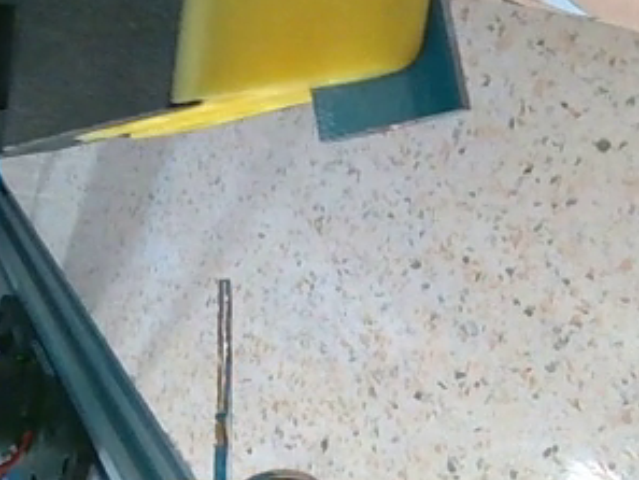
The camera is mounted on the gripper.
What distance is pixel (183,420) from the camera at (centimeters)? 37.4 cm.
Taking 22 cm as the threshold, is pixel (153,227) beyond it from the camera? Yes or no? yes
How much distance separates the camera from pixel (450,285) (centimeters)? 25.5 cm from the camera.
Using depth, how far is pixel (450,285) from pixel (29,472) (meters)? Approximately 0.354 m.
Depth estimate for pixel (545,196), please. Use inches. Around 9.1 in.
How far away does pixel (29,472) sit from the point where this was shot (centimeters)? The depth is 50.3 cm.
